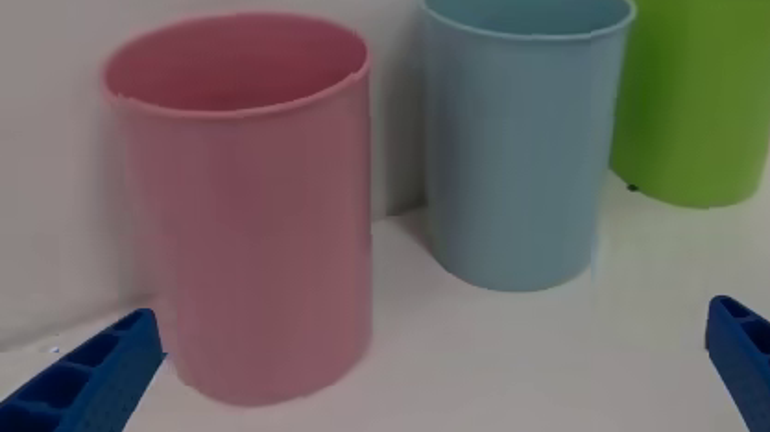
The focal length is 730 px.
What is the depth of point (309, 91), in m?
0.54
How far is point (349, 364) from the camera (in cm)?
51.5
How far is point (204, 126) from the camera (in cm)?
38.7
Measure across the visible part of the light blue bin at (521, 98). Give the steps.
Actual span ≈ 14.5 cm
Edge pixels: (428, 133), (612, 130)
Apparent span = √((612 - 428)² + (133 - 130)²) = 184 px
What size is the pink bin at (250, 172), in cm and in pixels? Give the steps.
Actual span ≈ 26.8 cm
Edge pixels: (235, 15), (239, 403)
Apparent span = √((239 - 235)² + (403 - 15)²) = 388 px
